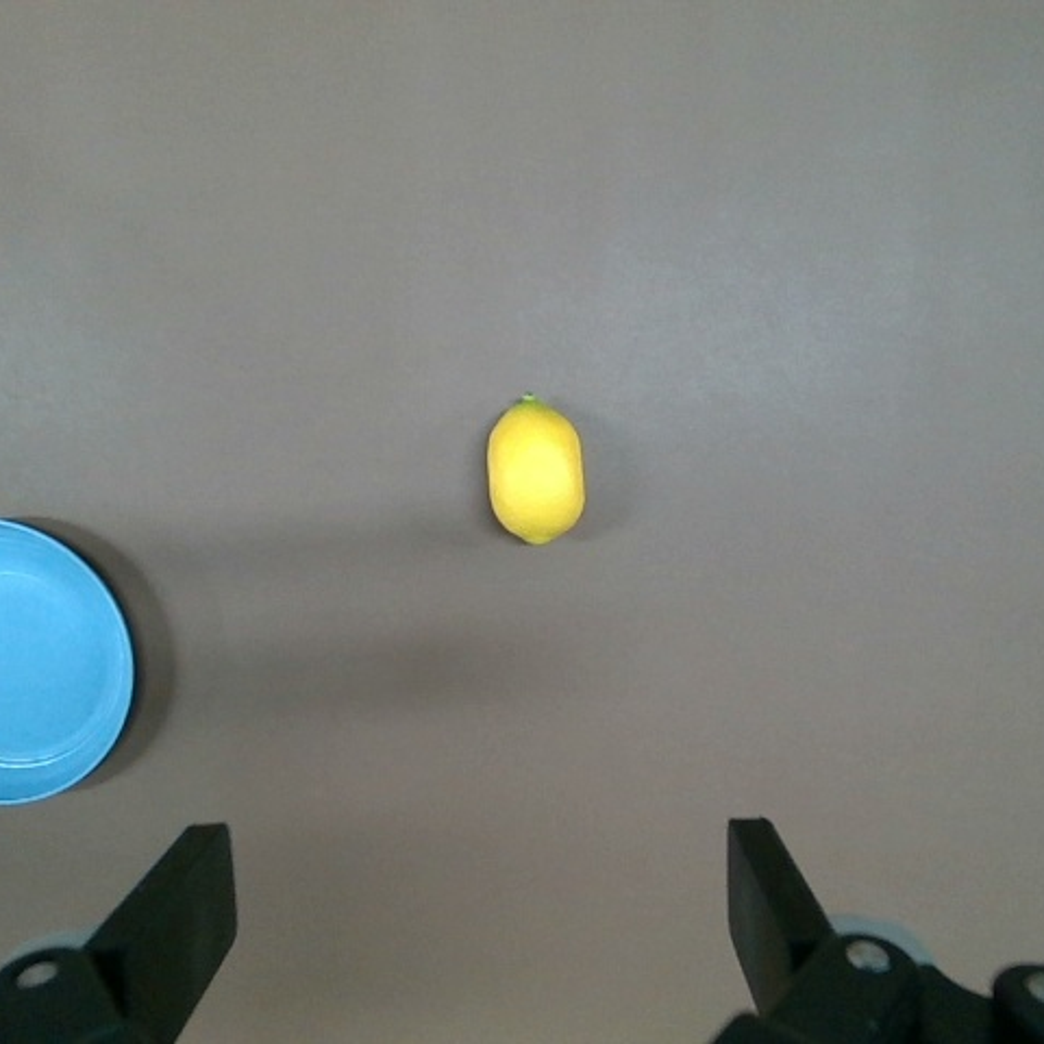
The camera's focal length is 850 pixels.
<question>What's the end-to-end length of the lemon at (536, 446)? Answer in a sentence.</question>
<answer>My estimate is 9cm.</answer>
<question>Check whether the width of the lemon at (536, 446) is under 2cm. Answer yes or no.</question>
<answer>No</answer>
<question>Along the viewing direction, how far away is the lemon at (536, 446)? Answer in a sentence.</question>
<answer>It's roughly 49cm from the lens.</answer>
